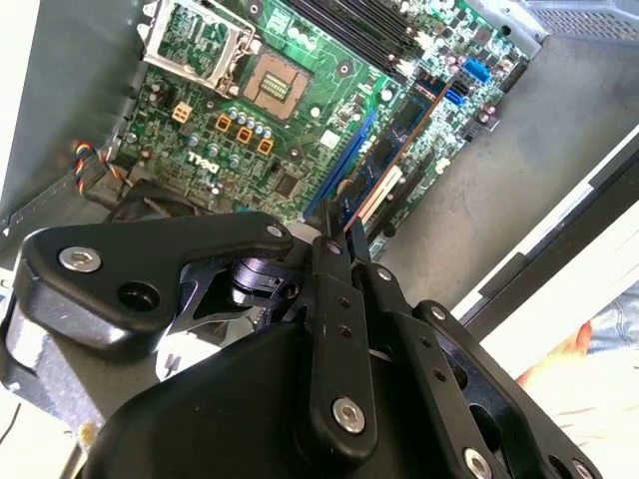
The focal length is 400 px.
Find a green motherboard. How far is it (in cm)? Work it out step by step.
Location: (258, 99)
Endpoints: (146, 75), (472, 138)
Size in the image = √((472 - 146)² + (138 - 75)²) = 332 px
Physical size ≈ 25.9 cm
Distance from the camera = focal length × physical size / size in the image = 400 × 25.9 / 332 = 31.2 cm
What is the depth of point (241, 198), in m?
0.348
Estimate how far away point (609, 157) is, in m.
0.184
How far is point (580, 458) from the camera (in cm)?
8.2
